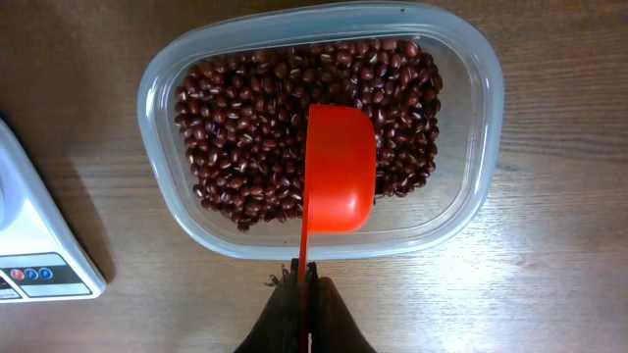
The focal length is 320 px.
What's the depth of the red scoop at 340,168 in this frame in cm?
12.1 cm
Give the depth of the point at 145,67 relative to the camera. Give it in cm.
20.9 cm
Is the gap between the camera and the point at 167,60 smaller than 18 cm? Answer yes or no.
yes
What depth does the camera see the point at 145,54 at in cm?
20.6 cm
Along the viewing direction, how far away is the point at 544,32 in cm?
18.3 cm
